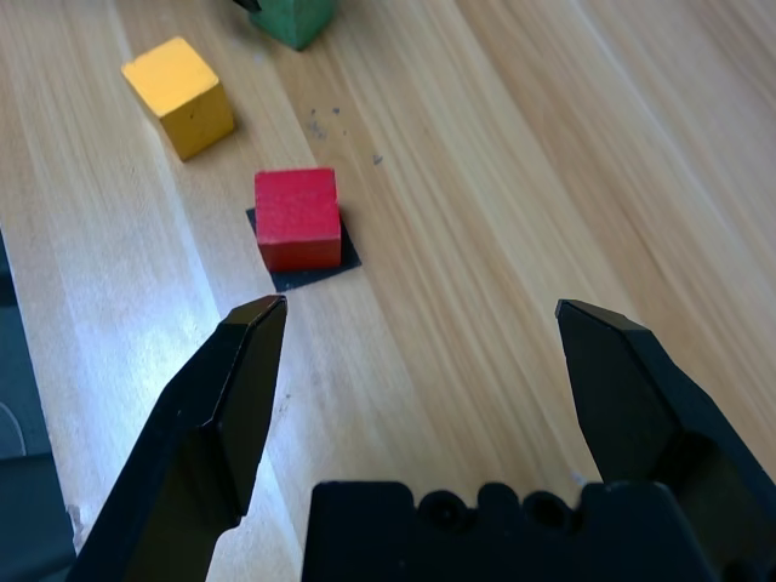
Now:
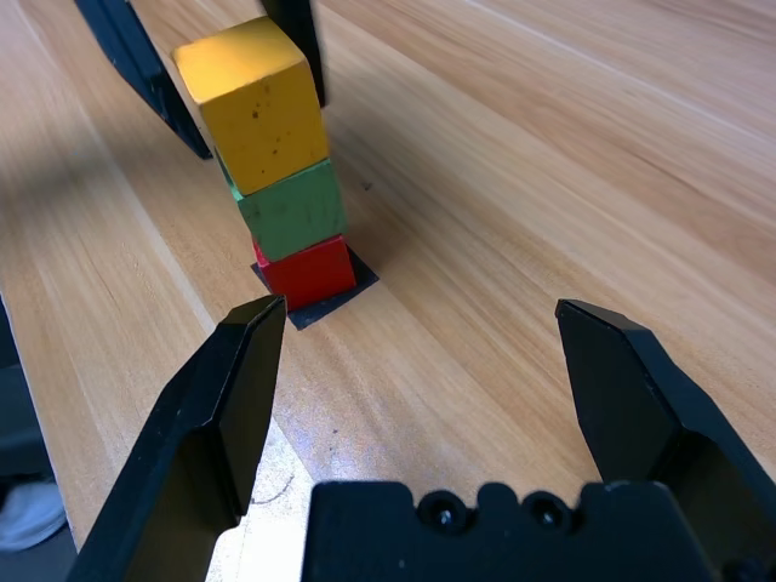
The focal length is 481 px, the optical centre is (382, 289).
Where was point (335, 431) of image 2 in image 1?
[287, 395]
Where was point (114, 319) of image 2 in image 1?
[103, 224]
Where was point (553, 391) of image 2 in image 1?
[472, 413]
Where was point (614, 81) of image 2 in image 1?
[640, 125]
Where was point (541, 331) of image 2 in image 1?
[482, 359]
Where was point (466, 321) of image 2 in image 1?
[424, 330]
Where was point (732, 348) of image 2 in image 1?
hidden
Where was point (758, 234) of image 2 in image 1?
[685, 328]
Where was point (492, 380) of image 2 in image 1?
[428, 390]
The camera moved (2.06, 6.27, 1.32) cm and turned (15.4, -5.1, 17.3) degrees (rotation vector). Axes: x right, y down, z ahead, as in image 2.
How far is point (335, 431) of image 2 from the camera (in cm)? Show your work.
Match in image 1: (287, 395)
Lens distortion: small
Without the rotation = (287, 395) rotated by (-15.4, 5.1, -17.3) degrees = (382, 559)
Parallax in y = 559 − 431 = 128 px
Pixels from centre = 559 − 289 = 270 px
Depth = (focal length × move down − pixels from centre × move ahead) / parallax = (481 × 6.27 − 270 × 1.32) / 128 = (3015.87 − 356.4) / 128 = 2659.47 / 128 = 20.8 cm
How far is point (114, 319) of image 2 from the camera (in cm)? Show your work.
Match in image 1: (103, 224)
Lens distortion: small
Without the rotation = (103, 224) rotated by (-15.4, 5.1, -17.3) degrees = (165, 430)
Parallax in y = 430 − 319 = 111 px
Pixels from centre = 430 − 289 = 141 px
Depth = (focal length × move down − pixels from centre × move ahead) / parallax = (481 × 6.27 − 141 × 1.32) / 111 = (3015.87 − 186.12) / 111 = 2829.75 / 111 = 25.5 cm
